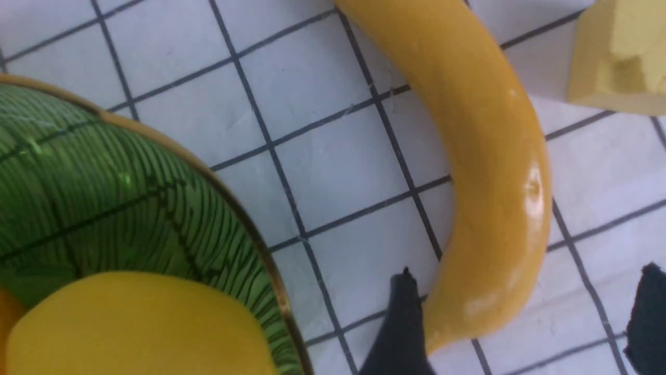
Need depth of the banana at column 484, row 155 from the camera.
16 centimetres.
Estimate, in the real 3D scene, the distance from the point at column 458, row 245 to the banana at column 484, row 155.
3 centimetres or so.
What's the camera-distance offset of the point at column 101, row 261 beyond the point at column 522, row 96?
About 5 centimetres.
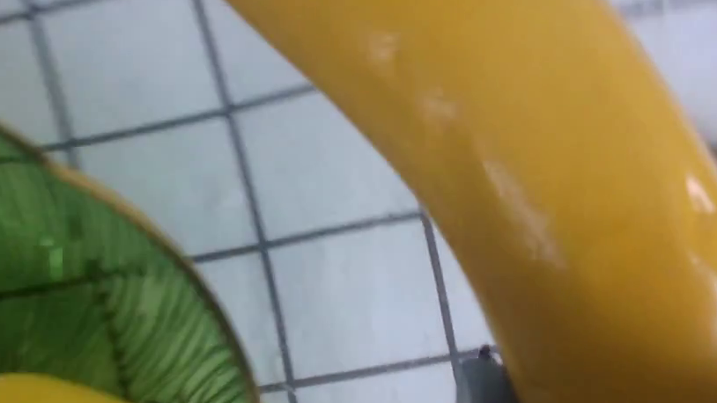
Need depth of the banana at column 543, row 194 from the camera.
8 centimetres.
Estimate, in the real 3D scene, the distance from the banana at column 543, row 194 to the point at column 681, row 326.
2 centimetres or so.
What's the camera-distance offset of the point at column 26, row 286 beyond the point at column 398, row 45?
About 16 centimetres.
